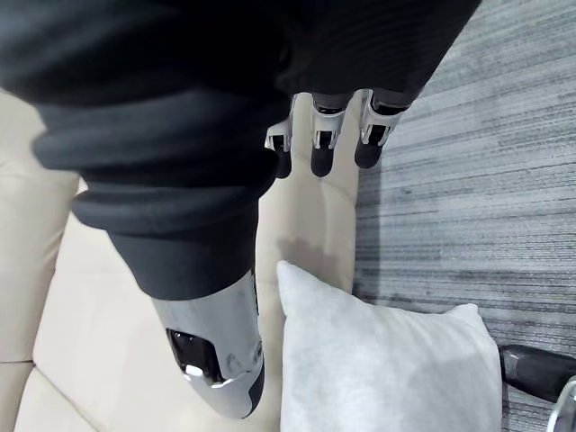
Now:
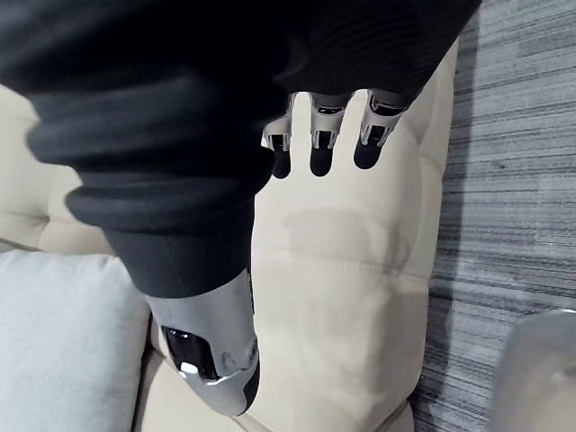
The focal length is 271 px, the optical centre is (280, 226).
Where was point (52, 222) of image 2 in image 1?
out of view
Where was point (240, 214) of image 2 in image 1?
on the gripper
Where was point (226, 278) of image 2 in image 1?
on the gripper
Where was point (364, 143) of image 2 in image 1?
on the gripper
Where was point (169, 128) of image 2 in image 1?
on the gripper
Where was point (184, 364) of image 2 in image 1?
on the gripper
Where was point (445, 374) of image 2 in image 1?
hidden
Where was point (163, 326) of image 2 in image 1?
on the gripper
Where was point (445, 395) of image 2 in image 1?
hidden
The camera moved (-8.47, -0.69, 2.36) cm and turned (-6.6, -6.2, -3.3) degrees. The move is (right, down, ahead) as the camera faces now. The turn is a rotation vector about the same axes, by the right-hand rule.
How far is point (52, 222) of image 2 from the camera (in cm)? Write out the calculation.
In image 1: out of view, so can't triangulate
Depth ≈ 56.3 cm
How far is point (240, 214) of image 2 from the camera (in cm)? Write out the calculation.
In image 1: it moves with the camera, so can't triangulate
Depth ≈ 6.1 cm
